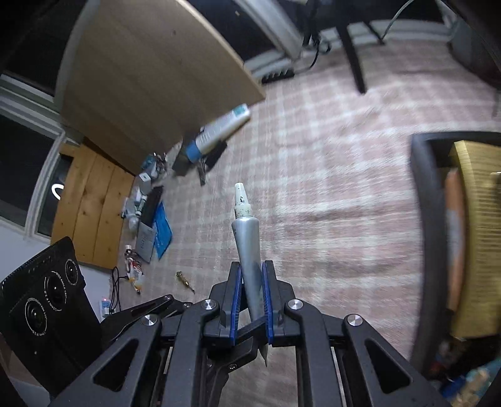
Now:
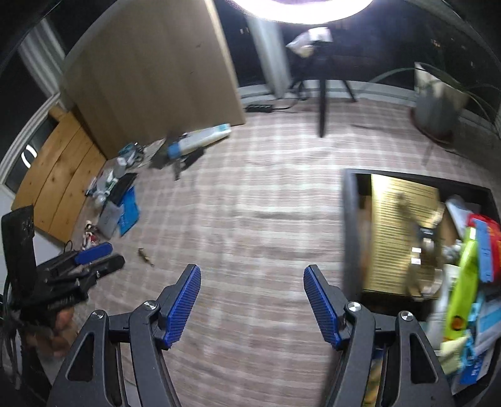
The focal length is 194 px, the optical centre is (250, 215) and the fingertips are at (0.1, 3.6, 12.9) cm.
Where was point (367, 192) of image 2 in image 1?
[445, 163]
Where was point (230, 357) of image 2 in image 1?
[285, 391]
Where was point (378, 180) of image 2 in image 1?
[467, 152]
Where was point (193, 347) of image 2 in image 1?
[245, 379]
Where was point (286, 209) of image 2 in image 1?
[341, 203]
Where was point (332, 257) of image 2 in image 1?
[412, 267]
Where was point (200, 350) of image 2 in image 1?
[253, 383]
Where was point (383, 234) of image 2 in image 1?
[483, 242]
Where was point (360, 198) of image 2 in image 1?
[437, 174]
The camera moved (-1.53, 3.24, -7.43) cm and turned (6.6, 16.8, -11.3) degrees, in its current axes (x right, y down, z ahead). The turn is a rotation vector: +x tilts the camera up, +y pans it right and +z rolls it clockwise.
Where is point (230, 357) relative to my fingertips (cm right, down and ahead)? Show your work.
Match in image 1: (285, 391)
Lens distortion: too large to triangulate
Depth ≈ 19.6 cm
Right of the camera ≈ -2.5 cm
Down from the camera ≈ 17.9 cm
Offset = (right, down, depth) - fingertips = (-2.5, 17.9, 19.6) - (0.1, 3.6, 12.9) = (-2.6, 14.3, 6.7) cm
Between the fingers? no
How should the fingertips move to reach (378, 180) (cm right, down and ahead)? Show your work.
Match in image 1: (467, 152)
Lens distortion: large, but it mostly cancels out here
Without the rotation = (467, 152) rotated by (-6.6, -16.8, 11.3) degrees = (370, 215)
Shift in y = 215 - 180 = 35 px
Pixels from centre = 215 - 215 = 0 px
Depth = (focal length * move down - pixels from centre * move ahead) / shift = (194 * 3.24 - 0 * (-7.43)) / 35 = (628.56 - 0) / 35 = 628.56 / 35 = 18.0 cm
Right of the camera ≈ 14.3 cm
Down from the camera ≈ -3.9 cm
Offset = (right, down, depth) - fingertips = (14.3, -3.9, 18.0) - (0.1, 3.6, 12.9) = (14.2, -7.5, 5.1) cm
Between the fingers? no
